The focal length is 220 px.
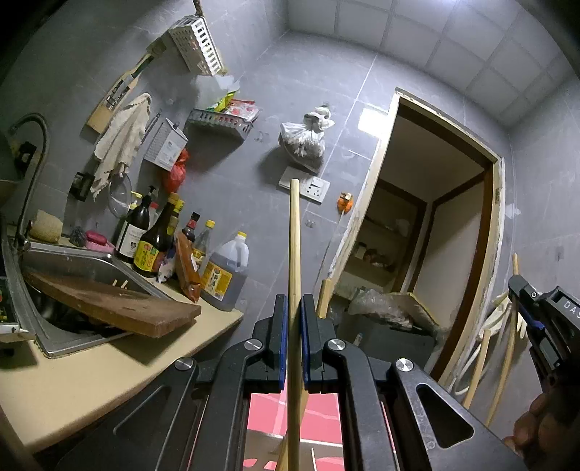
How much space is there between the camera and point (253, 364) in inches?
3.00

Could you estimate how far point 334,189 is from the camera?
0.775m

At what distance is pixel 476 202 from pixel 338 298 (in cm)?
142.5

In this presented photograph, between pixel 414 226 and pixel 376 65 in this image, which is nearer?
pixel 376 65

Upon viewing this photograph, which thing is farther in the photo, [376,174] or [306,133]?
[376,174]

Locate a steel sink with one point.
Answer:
(72, 260)

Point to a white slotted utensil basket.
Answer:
(195, 43)

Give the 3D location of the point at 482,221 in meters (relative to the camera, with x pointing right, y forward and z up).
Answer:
(1.012, 0.852, 0.121)

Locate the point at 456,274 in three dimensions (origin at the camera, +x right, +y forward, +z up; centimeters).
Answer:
(108.6, 116.4, -19.8)

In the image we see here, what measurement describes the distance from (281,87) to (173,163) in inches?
23.42

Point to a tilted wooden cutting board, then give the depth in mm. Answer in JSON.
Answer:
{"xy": [119, 307], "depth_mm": 246}

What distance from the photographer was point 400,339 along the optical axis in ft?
3.425

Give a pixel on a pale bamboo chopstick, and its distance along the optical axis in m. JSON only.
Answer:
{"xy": [294, 236], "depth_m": 0.155}

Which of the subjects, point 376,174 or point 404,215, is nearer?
point 376,174

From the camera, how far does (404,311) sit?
1172 millimetres

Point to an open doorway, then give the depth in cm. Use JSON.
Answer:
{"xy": [434, 217], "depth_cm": 178.6}

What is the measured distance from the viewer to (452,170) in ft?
4.537

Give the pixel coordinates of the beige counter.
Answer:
(90, 380)

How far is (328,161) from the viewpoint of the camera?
0.788 metres

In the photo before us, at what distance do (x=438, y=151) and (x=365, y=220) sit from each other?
97.8 cm

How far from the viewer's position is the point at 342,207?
29.79 inches

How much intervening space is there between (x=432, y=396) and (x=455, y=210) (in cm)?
190.7

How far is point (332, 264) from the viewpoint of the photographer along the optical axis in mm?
747
